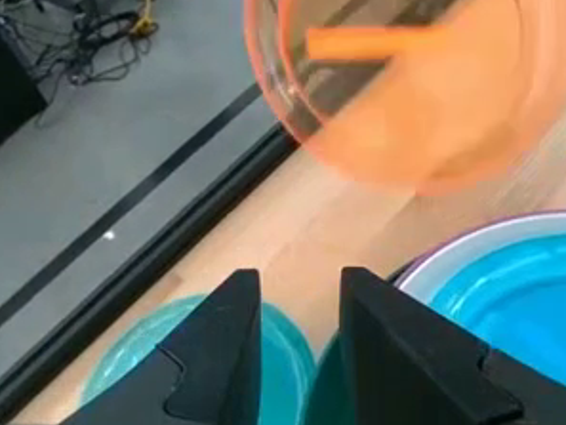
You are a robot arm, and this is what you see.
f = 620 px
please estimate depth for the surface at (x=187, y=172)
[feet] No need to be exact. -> Approximately 7 feet.
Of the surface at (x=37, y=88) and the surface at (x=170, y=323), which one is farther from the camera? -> The surface at (x=37, y=88).
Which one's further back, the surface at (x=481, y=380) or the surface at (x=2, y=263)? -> The surface at (x=2, y=263).
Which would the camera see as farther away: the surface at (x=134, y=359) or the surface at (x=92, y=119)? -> The surface at (x=92, y=119).
